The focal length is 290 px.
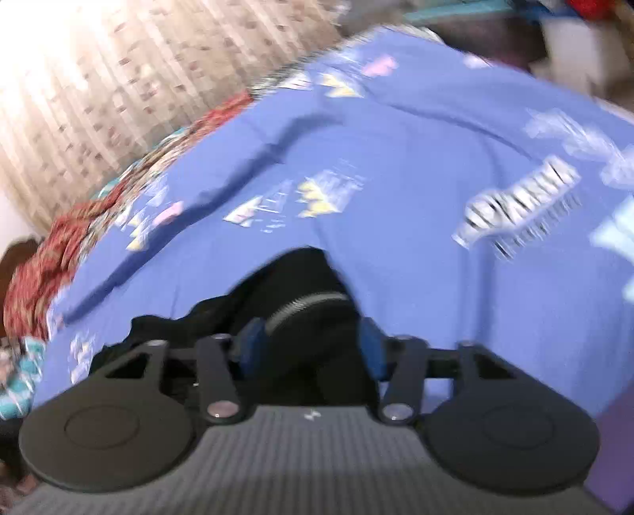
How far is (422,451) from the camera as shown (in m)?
0.042

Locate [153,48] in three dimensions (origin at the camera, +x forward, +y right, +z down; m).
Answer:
(0.984, -0.733, -0.968)

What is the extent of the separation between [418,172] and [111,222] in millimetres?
887

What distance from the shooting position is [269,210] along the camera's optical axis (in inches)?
16.48

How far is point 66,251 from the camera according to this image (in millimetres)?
877

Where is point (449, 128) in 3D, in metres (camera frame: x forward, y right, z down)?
(0.312, 0.174, -0.156)

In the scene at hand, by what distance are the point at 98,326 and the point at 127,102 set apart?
1.158 m

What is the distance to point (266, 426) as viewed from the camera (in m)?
0.051

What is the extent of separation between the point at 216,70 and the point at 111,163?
732 millimetres

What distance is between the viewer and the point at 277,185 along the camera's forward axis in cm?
47.0

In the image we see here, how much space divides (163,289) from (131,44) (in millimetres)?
1304

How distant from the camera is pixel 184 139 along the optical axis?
2.882ft

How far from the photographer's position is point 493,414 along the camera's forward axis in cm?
4.7

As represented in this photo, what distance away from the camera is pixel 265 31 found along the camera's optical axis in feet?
3.536

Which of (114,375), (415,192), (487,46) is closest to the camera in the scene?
(114,375)

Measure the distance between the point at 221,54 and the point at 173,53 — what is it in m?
0.238

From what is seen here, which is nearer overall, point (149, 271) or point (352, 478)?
point (352, 478)

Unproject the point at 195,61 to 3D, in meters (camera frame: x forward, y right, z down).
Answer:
(1.090, -0.537, -0.905)

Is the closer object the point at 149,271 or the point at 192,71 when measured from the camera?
the point at 149,271

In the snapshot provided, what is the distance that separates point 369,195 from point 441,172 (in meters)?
0.082

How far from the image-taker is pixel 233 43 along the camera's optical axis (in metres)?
1.084

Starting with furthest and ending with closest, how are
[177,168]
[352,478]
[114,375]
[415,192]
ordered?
[177,168] > [415,192] > [114,375] > [352,478]

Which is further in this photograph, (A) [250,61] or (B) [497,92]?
(A) [250,61]
